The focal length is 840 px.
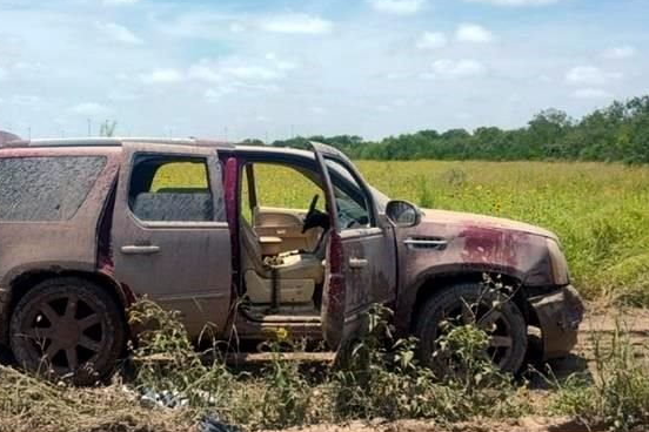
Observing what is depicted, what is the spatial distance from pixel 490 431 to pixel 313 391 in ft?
3.80

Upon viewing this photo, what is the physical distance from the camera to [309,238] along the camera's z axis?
7.48m

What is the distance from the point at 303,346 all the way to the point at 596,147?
40.8 m

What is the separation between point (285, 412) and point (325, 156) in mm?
2142

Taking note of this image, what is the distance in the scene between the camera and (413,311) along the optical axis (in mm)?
6495

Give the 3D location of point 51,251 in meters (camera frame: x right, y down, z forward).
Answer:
(-1.99, 0.26, 6.00)

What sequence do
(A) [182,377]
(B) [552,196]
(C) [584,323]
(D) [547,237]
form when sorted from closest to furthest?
(A) [182,377] < (D) [547,237] < (C) [584,323] < (B) [552,196]

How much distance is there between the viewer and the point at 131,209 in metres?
6.19

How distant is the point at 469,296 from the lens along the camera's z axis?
6.38 meters

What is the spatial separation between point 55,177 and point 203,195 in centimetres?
112

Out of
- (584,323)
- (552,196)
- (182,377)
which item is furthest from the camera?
(552,196)

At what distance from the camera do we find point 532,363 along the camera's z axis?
7141 mm

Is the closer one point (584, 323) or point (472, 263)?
point (472, 263)

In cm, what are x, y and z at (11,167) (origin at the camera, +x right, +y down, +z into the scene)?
(-238, -37, 624)

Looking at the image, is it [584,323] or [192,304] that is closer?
[192,304]

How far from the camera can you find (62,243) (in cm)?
601

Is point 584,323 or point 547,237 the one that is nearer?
point 547,237

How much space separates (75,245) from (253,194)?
6.46 ft

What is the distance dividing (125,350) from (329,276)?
1.73m

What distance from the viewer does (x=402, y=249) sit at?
6.41 m

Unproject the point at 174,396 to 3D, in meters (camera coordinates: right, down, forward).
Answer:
(-0.99, 1.19, 5.52)

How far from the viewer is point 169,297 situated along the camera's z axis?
609cm

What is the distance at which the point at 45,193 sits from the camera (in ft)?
20.2
